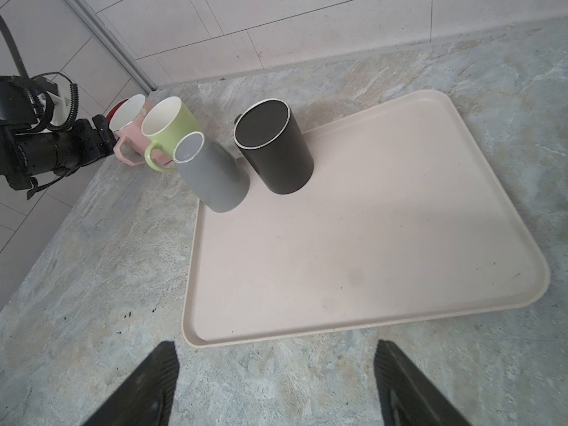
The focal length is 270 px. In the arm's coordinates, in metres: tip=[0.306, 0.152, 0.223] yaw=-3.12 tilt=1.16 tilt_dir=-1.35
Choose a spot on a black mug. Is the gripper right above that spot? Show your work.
Black mug: at (267, 134)
Going straight down, the gripper lands at: (365, 396)
Offset right in the image ~ -0.049 m
Offset up in the image ~ 0.240 m
Image right, in the arm's axes = (cos(yaw), sin(yaw)) = (cos(-3.12), sin(-3.12)) = (-1.000, -0.022)
Image up, in the arm's axes = (-sin(yaw), cos(yaw)) = (0.022, -1.000)
Move = offset right * image right + offset up * image up = -0.049 * (-1.000, -0.022) + 0.240 * (0.022, -1.000) = (0.054, -0.239) m
New position = tip + move = (0.306, 0.152) + (0.054, -0.239) = (0.360, -0.087) m
Distance to move = sqrt(0.054**2 + (-0.239)**2) = 0.245 m
Lined up (within 0.02 m)? 0.245 >= 0.02, so no
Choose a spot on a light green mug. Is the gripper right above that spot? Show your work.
Light green mug: at (166, 136)
Going straight down, the gripper lands at: (365, 396)
Offset right in the image ~ -0.230 m
Offset up in the image ~ 0.329 m
Image right, in the arm's axes = (cos(yaw), sin(yaw)) = (cos(-3.12), sin(-3.12)) = (-1.000, -0.022)
Image up, in the arm's axes = (-sin(yaw), cos(yaw)) = (0.022, -1.000)
Move = offset right * image right + offset up * image up = -0.230 * (-1.000, -0.022) + 0.329 * (0.022, -1.000) = (0.237, -0.324) m
New position = tip + move = (0.306, 0.152) + (0.237, -0.324) = (0.543, -0.172) m
Distance to move = sqrt(0.237**2 + (-0.324)**2) = 0.401 m
Lined up (within 0.02 m)? 0.401 >= 0.02, so no
